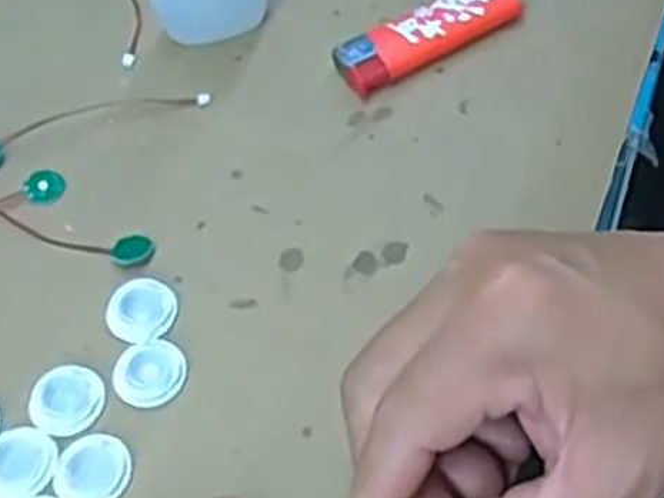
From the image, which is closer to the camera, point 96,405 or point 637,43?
point 96,405

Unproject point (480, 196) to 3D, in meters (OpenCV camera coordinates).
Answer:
(0.056, -0.020, 0.380)

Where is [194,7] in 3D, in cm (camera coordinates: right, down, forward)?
(-5.4, -9.6, 40.2)

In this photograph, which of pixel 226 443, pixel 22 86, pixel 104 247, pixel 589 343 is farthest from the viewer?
pixel 22 86

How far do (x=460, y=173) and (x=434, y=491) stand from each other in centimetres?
12.8

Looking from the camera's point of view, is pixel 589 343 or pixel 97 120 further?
pixel 97 120

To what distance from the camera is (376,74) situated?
0.400 m

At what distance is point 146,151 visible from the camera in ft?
1.298

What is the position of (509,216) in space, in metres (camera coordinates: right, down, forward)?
(0.066, -0.012, 0.377)

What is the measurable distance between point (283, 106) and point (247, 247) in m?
0.067

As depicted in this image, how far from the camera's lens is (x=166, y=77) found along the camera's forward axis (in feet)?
1.356

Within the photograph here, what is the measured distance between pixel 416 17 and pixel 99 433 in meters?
0.199

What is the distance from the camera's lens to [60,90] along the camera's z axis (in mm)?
410

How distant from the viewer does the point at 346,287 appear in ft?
1.190

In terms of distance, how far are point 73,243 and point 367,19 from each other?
151 mm

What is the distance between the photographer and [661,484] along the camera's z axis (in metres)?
0.278

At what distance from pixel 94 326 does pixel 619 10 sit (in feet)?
0.810

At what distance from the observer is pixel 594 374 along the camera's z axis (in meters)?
0.264

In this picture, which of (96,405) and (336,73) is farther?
(336,73)

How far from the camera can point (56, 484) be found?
0.332 meters

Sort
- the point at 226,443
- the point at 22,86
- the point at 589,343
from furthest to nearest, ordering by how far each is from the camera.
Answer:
the point at 22,86
the point at 226,443
the point at 589,343

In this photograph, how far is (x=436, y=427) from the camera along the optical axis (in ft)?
0.895

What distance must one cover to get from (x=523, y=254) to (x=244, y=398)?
116 mm
